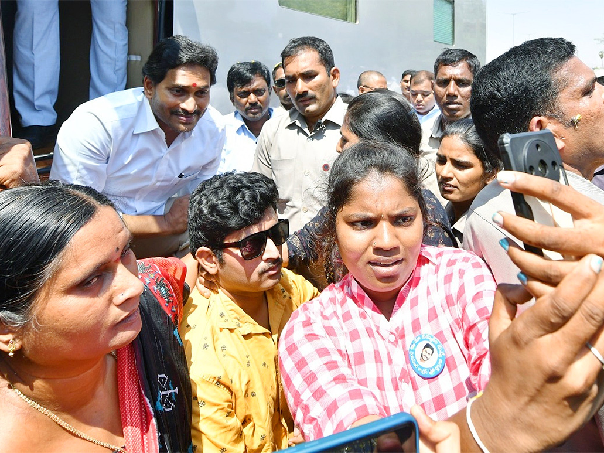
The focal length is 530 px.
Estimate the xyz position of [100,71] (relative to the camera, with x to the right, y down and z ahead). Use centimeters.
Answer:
(-166, -128, 441)

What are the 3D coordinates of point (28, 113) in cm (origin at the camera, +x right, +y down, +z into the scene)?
(-219, -90, 431)

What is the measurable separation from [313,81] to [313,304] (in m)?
2.53

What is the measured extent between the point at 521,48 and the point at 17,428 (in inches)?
77.2

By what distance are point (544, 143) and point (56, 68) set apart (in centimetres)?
441

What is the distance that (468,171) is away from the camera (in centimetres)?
272

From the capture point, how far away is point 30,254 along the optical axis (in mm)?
1300

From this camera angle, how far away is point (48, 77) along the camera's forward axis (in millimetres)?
4301

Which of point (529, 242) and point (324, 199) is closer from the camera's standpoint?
point (529, 242)

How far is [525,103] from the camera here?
1786 millimetres

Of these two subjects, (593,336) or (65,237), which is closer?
(593,336)

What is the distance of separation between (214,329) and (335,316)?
0.56 m

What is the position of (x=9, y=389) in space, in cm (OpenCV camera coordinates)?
(-76, 42, 139)

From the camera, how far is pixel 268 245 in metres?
2.11

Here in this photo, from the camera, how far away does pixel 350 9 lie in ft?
21.8

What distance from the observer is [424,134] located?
447 centimetres

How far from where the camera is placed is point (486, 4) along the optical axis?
30.6 ft

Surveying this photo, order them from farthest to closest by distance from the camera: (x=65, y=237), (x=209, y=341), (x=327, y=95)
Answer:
(x=327, y=95)
(x=209, y=341)
(x=65, y=237)

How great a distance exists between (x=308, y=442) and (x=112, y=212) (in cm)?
99

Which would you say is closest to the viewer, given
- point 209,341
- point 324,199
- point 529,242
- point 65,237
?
point 529,242

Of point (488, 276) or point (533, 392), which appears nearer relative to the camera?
point (533, 392)

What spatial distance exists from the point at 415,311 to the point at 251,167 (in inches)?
133

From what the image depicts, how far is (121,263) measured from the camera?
1.48 metres
